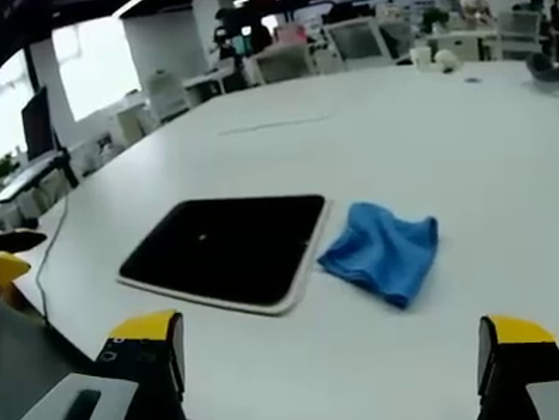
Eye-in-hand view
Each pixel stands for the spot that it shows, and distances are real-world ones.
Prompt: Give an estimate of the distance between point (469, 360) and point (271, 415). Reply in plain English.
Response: The distance from point (469, 360) to point (271, 415) is 0.124 meters.

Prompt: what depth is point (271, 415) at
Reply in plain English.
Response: From the lens, point (271, 415) is about 0.152 meters away.

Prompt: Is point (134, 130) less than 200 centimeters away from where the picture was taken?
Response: No.

